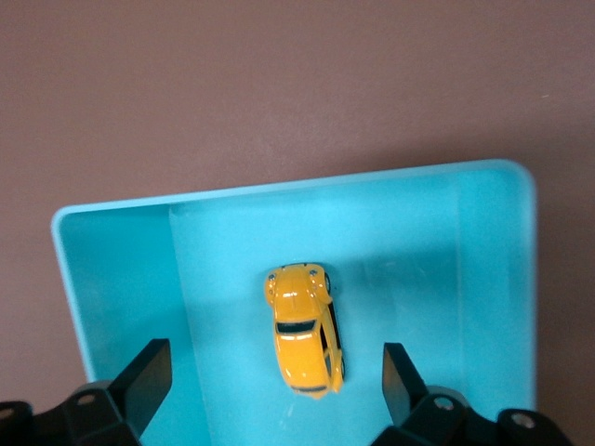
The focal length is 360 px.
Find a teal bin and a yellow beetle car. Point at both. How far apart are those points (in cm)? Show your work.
Teal bin: pixel (120, 279), depth ≈ 23.9 cm
Yellow beetle car: pixel (304, 327), depth ≈ 25.4 cm
Difference across the image ≈ 12.8 cm
Depth difference = 25.4 − 23.9 = 1.5 cm
Straight-line distance = √(difference across the image² + depth difference²) = √(12.8² + 1.5²) = 12.9 cm
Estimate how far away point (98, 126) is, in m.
0.29
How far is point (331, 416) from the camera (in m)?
0.30
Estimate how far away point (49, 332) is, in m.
0.35
